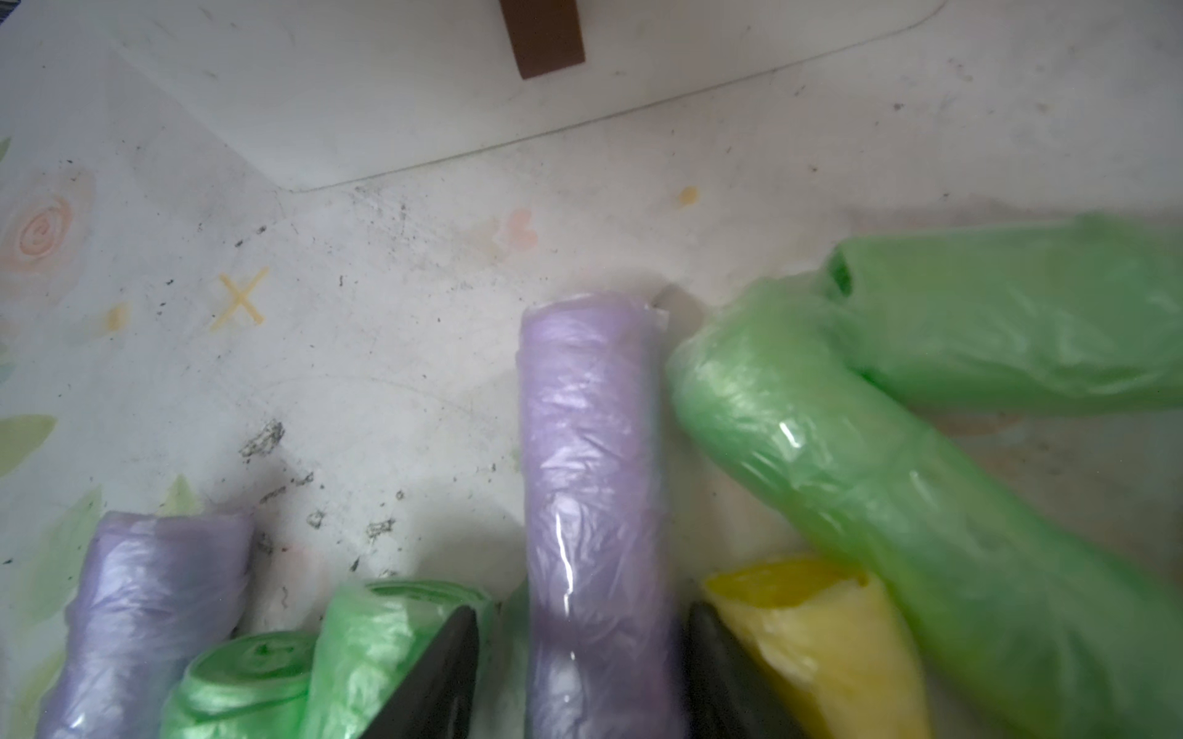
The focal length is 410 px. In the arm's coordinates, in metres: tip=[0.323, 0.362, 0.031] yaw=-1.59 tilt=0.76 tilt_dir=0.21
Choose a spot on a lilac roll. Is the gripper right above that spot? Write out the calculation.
Lilac roll: at (593, 448)
Going straight down, the gripper lands at: (583, 622)
Error right in the picture ≈ 0.004 m
Error up in the picture ≈ 0.036 m
Picture right, in the arm's axes = (cos(yaw), sin(yaw)) = (cos(-1.59), sin(-1.59)) = (-0.019, -1.000)
Picture up, in the arm's axes = (-sin(yaw), cos(yaw)) = (1.000, -0.019)
Move = error right × picture right + error up × picture up = 0.004 × (-0.019, -1.000) + 0.036 × (1.000, -0.019) = (0.036, -0.005) m
Goal = tip + move = (0.323, 0.362) + (0.036, -0.005) = (0.359, 0.357) m
Length of the move = √(0.036² + (-0.005)²) = 0.036 m
Lined up (within 0.02 m)? 0.036 ≥ 0.02, so no
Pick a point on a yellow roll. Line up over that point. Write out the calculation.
Yellow roll: at (814, 632)
Going straight down, the gripper lands at: (583, 622)
Error right in the picture ≈ 0.045 m
Error up in the picture ≈ 0.005 m (measured in the arm's xy plane; from this camera angle, the point appears below the landing spot)
Picture right, in the arm's axes = (cos(yaw), sin(yaw)) = (cos(-1.59), sin(-1.59)) = (-0.019, -1.000)
Picture up, in the arm's axes = (-sin(yaw), cos(yaw)) = (1.000, -0.019)
Move = error right × picture right + error up × picture up = 0.045 × (-0.019, -1.000) + 0.005 × (1.000, -0.019) = (0.004, -0.045) m
Goal = tip + move = (0.323, 0.362) + (0.004, -0.045) = (0.327, 0.317) m
Length of the move = √(0.004² + (-0.045)²) = 0.045 m
Lined up already (within 0.02 m)? 0.045 ≥ 0.02, so no
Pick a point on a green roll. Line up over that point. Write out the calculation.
Green roll: at (377, 638)
Going straight down, the gripper lands at: (583, 622)
Error right in the picture ≈ -0.042 m
Error up in the picture ≈ -0.002 m
Picture right, in the arm's axes = (cos(yaw), sin(yaw)) = (cos(-1.59), sin(-1.59)) = (-0.019, -1.000)
Picture up, in the arm's axes = (-sin(yaw), cos(yaw)) = (1.000, -0.019)
Move = error right × picture right + error up × picture up = -0.042 × (-0.019, -1.000) + (-0.002) × (1.000, -0.019) = (-0.001, 0.042) m
Goal = tip + move = (0.323, 0.362) + (-0.001, 0.042) = (0.322, 0.404) m
Length of the move = √((-0.001)² + 0.042²) = 0.042 m
Lined up already (within 0.02 m)? 0.042 ≥ 0.02, so no
